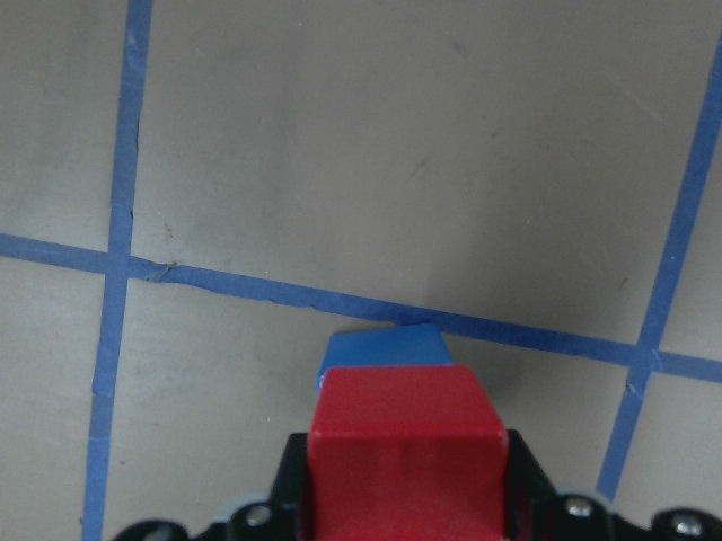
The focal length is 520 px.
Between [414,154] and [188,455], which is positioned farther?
[188,455]

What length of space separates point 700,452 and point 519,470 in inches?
6.51

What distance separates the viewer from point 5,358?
0.239 m

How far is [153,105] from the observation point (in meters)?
0.218

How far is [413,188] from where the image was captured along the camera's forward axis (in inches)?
8.73

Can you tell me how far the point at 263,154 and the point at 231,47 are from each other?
1.75 inches

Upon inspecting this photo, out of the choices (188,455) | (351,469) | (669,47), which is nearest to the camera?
(351,469)

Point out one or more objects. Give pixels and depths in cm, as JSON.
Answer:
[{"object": "blue block", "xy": [382, 348], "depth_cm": 20.7}, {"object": "red block", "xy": [406, 452], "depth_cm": 12.4}]

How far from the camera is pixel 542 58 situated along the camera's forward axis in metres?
0.212

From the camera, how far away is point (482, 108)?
0.215 metres

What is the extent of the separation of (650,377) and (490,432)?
0.147 meters

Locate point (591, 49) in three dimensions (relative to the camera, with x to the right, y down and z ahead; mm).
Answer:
(91, -88, 211)

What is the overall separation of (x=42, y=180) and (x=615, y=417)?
275 mm

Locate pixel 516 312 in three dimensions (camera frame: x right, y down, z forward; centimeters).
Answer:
(6.5, 2.0, 23.0)

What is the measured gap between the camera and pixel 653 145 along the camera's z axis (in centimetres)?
21.7

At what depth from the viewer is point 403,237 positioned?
0.225 meters

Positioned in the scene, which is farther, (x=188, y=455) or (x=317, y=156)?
(x=188, y=455)

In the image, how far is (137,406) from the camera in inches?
9.51
